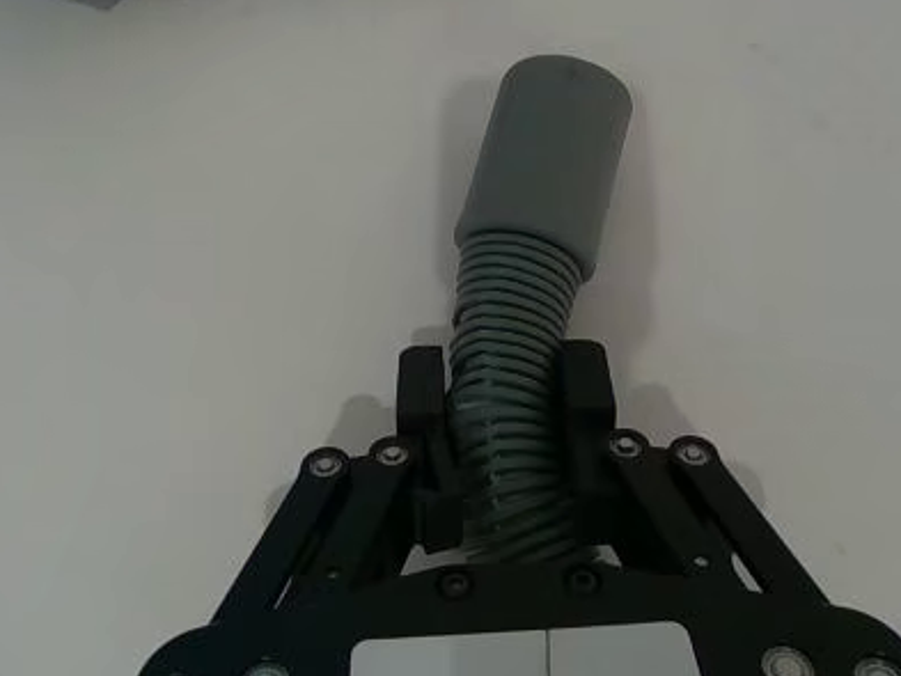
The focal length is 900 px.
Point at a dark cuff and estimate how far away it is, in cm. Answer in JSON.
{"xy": [546, 156], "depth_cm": 17.9}
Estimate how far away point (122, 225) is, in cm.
20.0
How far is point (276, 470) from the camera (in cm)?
18.2
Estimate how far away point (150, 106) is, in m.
0.209
